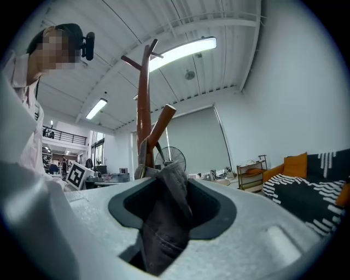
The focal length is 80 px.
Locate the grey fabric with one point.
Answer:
(163, 219)

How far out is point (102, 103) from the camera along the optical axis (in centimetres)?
148.1

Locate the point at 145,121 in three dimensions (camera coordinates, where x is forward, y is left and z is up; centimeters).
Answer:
(16.7, 6.0, 3.6)

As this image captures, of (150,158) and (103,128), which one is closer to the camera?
(150,158)

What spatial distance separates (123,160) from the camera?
3106mm

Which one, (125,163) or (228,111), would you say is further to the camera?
(125,163)

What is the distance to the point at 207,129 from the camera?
234.7 centimetres

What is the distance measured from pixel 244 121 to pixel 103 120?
465.6 centimetres

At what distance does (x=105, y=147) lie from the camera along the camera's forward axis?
12.595 ft

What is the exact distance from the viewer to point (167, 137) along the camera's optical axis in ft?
9.128

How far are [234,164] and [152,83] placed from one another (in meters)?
2.763

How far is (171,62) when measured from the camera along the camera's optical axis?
127.1 cm

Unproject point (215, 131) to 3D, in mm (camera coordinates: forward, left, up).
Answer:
(2245, -1186, 203)

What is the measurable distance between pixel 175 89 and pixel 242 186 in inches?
113.18

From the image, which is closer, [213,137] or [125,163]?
[213,137]

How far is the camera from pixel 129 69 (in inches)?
48.32

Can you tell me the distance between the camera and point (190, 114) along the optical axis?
2.630 meters

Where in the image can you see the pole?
(143,108)

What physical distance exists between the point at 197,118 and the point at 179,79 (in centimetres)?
126.1
